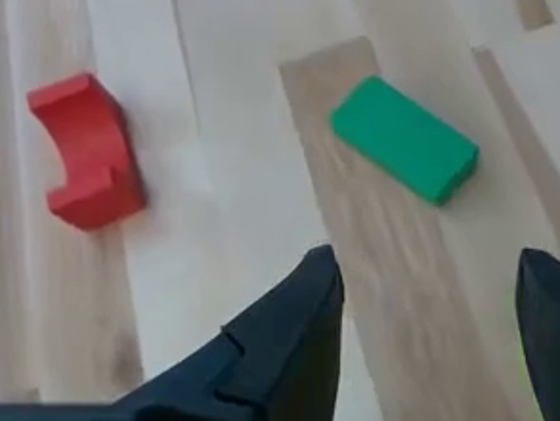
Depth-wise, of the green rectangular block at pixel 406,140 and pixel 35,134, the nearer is the green rectangular block at pixel 406,140.
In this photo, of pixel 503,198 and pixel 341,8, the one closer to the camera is pixel 503,198.
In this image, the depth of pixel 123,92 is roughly 0.313 metres.
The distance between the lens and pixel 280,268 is 0.264 metres.
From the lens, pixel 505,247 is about 0.245 metres away.
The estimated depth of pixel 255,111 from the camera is 0.293 metres.
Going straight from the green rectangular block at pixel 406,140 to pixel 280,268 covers 0.076 metres.
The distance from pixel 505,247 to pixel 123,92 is 0.195 metres.
